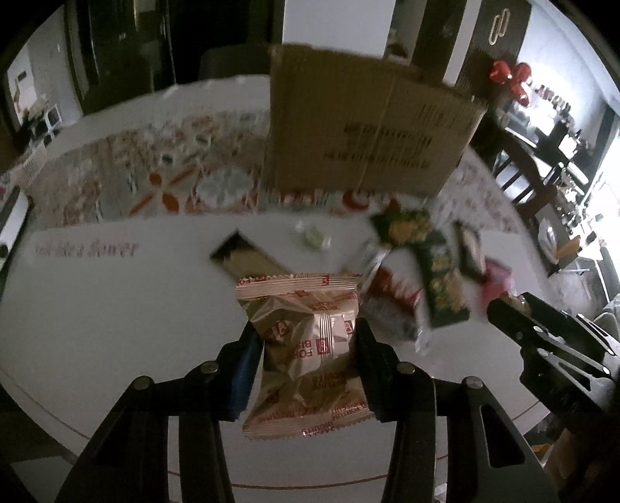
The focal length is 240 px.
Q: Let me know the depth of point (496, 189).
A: 34.5 cm
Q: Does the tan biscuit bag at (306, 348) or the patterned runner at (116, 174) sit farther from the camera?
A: the patterned runner
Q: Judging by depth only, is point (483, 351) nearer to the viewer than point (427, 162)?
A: yes
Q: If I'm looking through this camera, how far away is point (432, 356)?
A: 18.4 cm
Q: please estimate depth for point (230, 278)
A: 20.9 cm
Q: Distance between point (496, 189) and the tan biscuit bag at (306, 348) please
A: 48.8 cm
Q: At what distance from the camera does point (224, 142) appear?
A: 32.3 cm
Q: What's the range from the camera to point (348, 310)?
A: 10.6 cm
